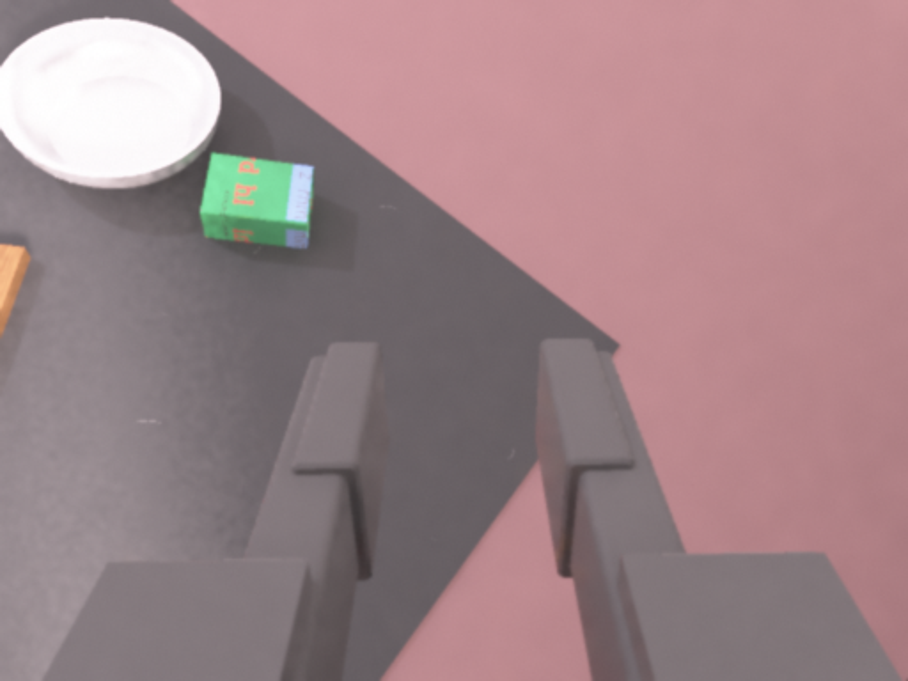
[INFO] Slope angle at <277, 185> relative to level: 0 degrees
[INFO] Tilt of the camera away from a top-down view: 28 degrees
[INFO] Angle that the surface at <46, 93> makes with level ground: 37 degrees
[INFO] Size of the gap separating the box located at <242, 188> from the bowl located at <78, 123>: 0.7 centimeters
